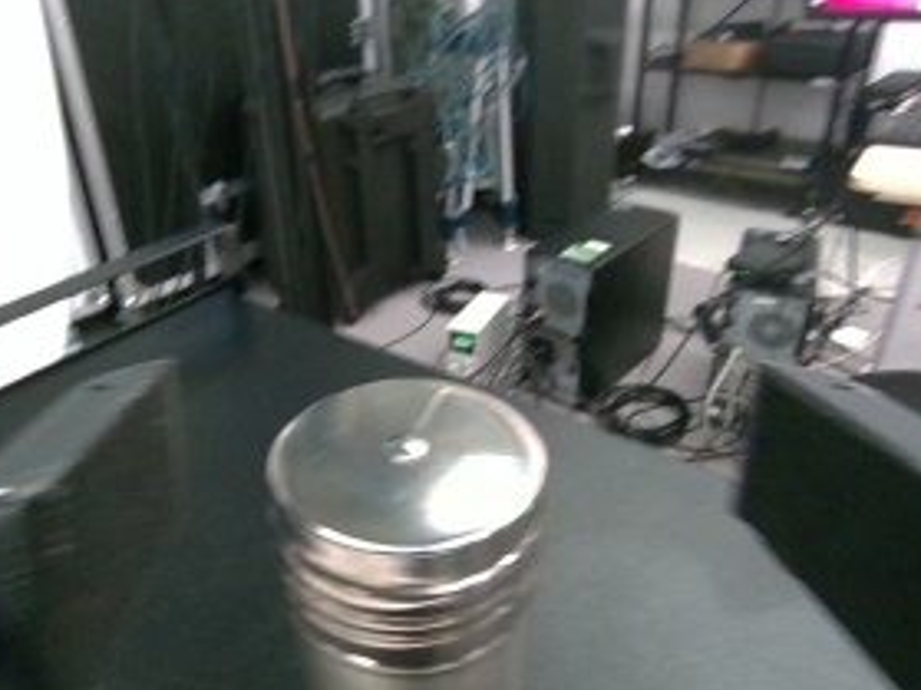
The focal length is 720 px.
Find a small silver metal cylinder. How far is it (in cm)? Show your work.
Pixel: (410, 463)
Endpoints: (285, 567), (533, 567)
Apparent span = 533 - 285 = 248 px
True span ≈ 3.5 cm
Distance from the camera = focal length · true span / apparent span = 720 · 3.5 / 248 = 10.2 cm
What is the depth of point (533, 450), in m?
0.11
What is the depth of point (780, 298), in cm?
135.2
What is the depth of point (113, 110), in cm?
172.6
